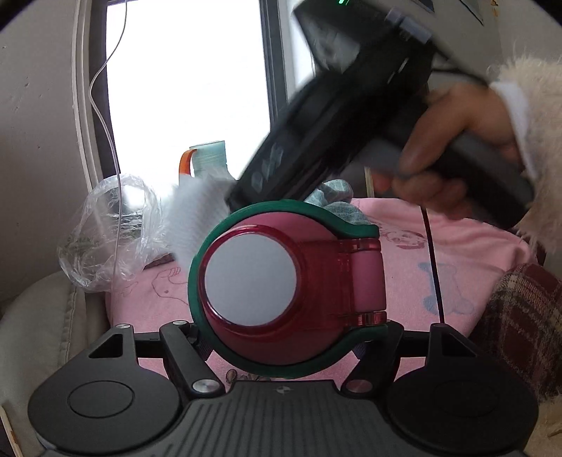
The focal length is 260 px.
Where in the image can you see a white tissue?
(197, 214)

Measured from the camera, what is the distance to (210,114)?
576mm

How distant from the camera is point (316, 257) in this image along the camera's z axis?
8.9cm

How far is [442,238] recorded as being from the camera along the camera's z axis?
0.38 metres

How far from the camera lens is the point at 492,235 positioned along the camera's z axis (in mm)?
347

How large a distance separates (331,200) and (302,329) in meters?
0.40

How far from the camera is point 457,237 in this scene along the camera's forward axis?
371 millimetres

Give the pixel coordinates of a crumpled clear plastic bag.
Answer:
[105,225]

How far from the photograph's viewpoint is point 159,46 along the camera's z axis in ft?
1.42

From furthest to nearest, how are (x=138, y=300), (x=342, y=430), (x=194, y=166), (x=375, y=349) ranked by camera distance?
(x=194, y=166), (x=138, y=300), (x=375, y=349), (x=342, y=430)

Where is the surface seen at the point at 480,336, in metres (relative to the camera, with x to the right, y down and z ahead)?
(0.220, 0.100, 0.219)

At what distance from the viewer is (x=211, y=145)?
0.33 meters

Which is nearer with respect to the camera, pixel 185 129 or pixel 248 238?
pixel 248 238

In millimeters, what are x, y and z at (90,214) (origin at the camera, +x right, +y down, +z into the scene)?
(-298, -50, 318)

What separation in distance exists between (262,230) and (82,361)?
76 millimetres

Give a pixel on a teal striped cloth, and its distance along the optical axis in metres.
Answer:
(337,192), 0.472 metres

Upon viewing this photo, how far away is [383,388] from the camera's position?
0.204 feet

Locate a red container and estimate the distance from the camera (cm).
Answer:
[292,281], 8.2 cm

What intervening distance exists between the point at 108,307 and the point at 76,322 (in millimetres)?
76

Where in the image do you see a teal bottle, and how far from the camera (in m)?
(209, 158), 0.333 m

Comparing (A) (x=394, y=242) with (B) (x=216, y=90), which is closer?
(A) (x=394, y=242)

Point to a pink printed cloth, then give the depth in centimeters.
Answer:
[457,260], 30.2 centimeters

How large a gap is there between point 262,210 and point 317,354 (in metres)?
0.06
